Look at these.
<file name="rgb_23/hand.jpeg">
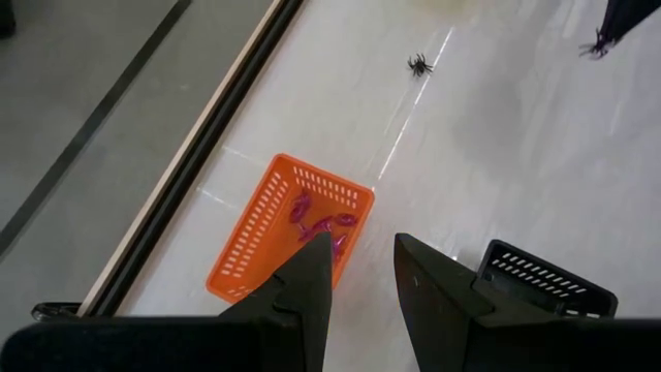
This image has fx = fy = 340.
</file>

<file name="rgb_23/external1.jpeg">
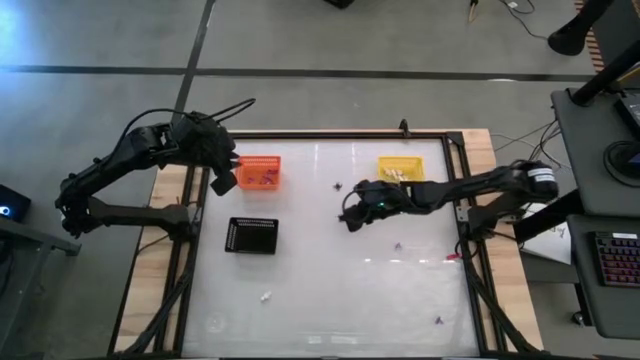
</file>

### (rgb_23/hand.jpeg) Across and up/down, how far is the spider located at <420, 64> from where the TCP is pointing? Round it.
Correction is 10 cm to the right and 6 cm up.

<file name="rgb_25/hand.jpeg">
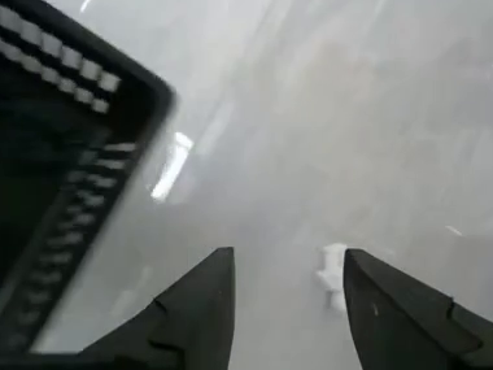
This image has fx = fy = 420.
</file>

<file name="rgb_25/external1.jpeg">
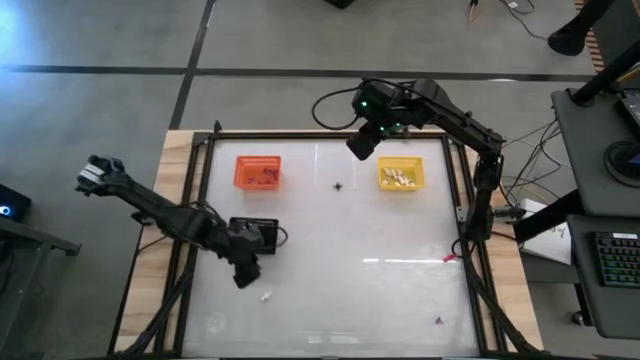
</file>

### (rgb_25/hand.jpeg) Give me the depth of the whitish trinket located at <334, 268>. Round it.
Looks like 22 cm.

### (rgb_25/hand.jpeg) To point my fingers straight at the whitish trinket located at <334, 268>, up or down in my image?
Down, as the camera sees it.

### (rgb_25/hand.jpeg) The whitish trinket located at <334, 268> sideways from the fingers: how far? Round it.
For the whitish trinket located at <334, 268>: 3 cm to the right.

